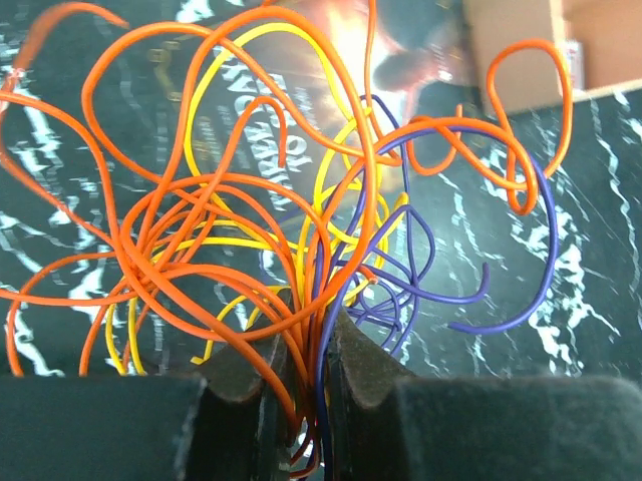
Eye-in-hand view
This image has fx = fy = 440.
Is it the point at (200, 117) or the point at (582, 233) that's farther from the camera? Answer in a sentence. Of the point at (200, 117) and the point at (582, 233), the one farther from the camera is the point at (582, 233).
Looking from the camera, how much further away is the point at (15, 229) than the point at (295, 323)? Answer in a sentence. The camera's distance to the point at (15, 229) is greater than its distance to the point at (295, 323) by 0.177 metres.
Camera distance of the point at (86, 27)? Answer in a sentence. Looking through the camera, the point at (86, 27) is about 0.269 metres away.
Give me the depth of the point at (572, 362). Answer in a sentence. From the look of it, the point at (572, 362) is 0.374 metres from the camera.
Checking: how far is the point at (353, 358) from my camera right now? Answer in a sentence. From the viewpoint of this photo, the point at (353, 358) is 0.085 metres away.
